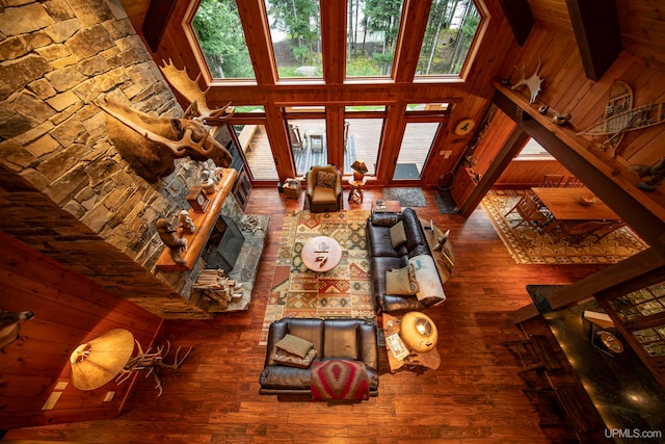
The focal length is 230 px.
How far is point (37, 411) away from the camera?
8.46 feet

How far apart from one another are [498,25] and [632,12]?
2.03 m

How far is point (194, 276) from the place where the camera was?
3781 mm

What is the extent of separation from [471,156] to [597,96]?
281 cm

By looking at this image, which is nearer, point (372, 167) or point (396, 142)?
point (396, 142)

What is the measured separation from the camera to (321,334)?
3.57m

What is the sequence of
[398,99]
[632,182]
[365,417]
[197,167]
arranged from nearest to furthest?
[632,182] → [365,417] → [197,167] → [398,99]

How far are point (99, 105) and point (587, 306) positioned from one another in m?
6.92

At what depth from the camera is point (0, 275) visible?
2.19 m

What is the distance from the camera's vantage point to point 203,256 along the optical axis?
159 inches

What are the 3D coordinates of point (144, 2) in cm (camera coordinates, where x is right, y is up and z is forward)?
(-272, 318, 331)

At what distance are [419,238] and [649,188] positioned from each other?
267 cm

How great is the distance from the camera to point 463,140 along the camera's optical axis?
5594 millimetres

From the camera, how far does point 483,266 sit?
4.90 m

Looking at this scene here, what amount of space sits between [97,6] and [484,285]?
7.00 metres

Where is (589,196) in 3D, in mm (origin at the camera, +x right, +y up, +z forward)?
(5644, 570, 5004)

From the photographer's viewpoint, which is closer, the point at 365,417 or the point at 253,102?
the point at 365,417

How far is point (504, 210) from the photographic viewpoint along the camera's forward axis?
5957mm

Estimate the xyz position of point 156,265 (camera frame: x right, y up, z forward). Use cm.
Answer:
(-227, -56, 293)

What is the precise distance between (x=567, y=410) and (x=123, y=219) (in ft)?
18.9

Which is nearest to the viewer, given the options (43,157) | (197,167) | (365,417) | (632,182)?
(43,157)

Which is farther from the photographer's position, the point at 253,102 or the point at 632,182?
the point at 253,102

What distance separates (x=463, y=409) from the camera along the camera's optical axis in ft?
11.1
